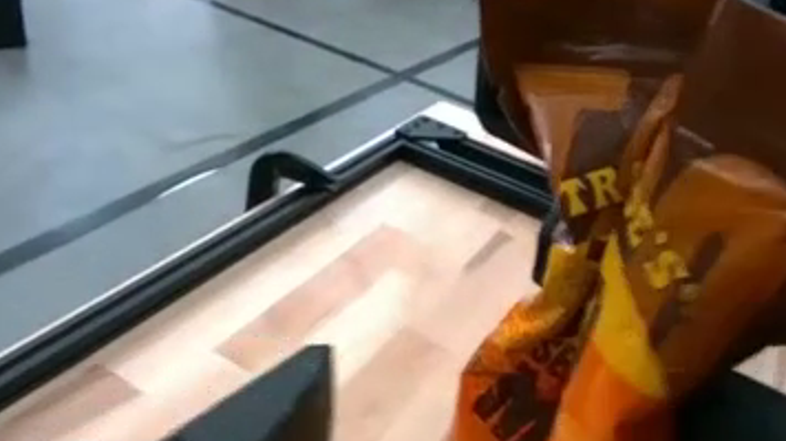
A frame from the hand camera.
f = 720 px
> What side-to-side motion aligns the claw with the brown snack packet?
Maybe 2.2 centimetres right.
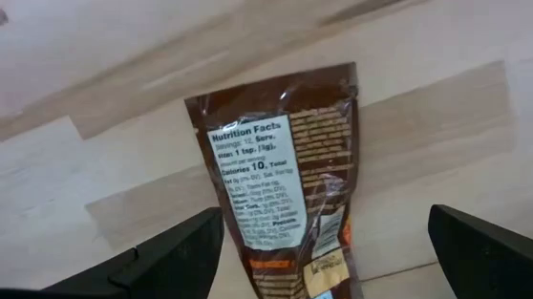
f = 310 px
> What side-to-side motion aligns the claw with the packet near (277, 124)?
Maybe 2.2 centimetres left.
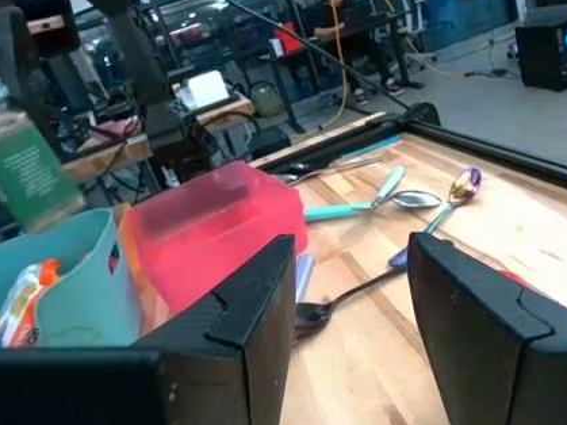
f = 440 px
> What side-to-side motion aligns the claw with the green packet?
Maybe 22.5 centimetres left.
